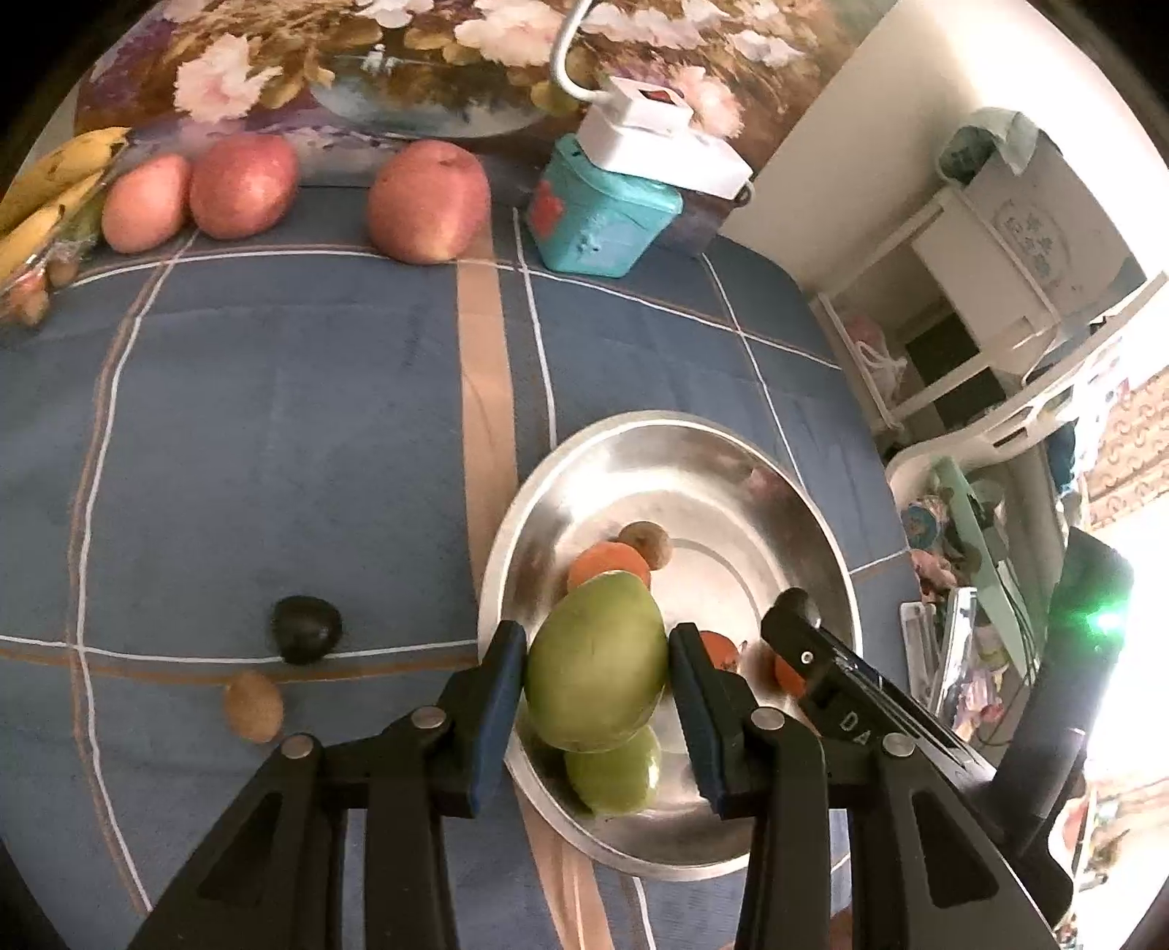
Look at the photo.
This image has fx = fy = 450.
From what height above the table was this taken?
18.4 centimeters.

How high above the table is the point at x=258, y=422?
0.0 centimeters.

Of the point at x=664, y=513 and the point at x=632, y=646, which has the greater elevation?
The point at x=632, y=646.

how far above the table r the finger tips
6.4 centimeters.

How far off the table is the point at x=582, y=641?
9.0 centimeters.

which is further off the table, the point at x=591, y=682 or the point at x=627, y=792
The point at x=591, y=682.

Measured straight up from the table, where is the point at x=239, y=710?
1.8 centimeters.

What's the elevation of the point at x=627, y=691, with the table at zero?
9.3 centimeters.

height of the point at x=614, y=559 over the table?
2.4 centimeters.

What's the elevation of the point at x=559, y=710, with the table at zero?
8.6 centimeters.

